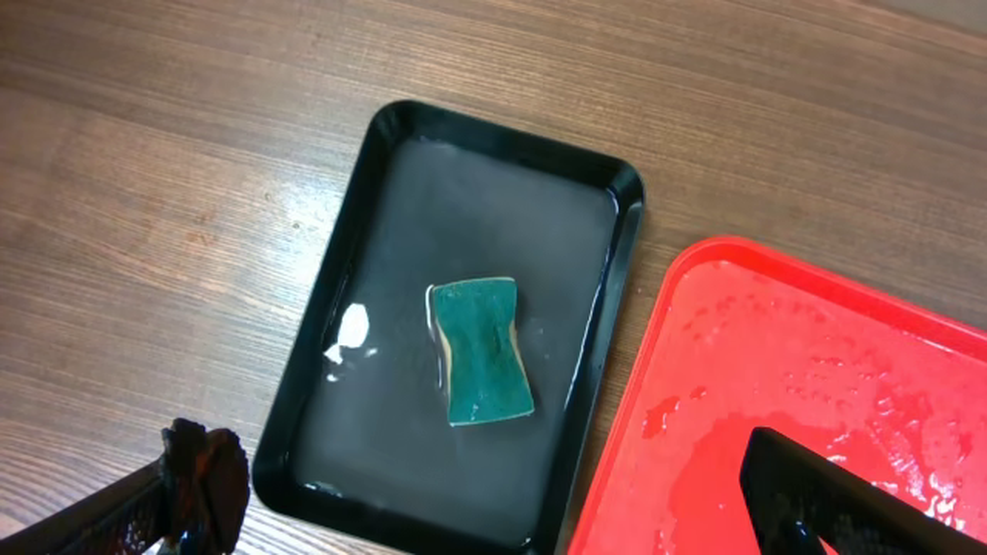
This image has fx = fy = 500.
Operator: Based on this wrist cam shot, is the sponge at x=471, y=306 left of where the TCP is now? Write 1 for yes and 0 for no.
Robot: 1
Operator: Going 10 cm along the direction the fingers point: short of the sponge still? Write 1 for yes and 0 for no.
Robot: 1
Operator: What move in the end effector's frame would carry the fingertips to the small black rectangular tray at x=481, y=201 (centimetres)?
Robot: left: 0.9 cm, down: 3.6 cm and forward: 27.7 cm
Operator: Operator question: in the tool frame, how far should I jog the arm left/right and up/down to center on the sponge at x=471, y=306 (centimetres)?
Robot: left: 1.5 cm and down: 8.5 cm
